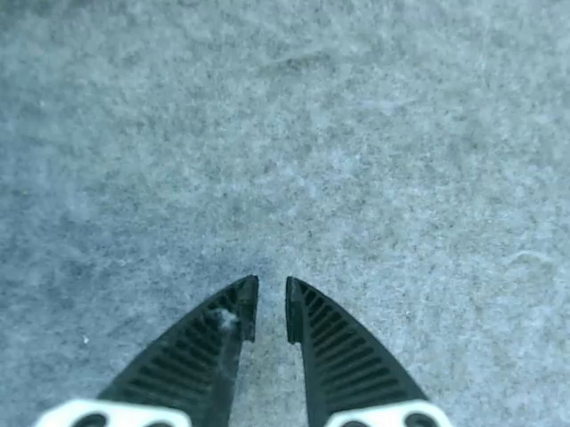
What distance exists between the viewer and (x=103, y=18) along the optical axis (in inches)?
6.22

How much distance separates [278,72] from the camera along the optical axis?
0.170 m
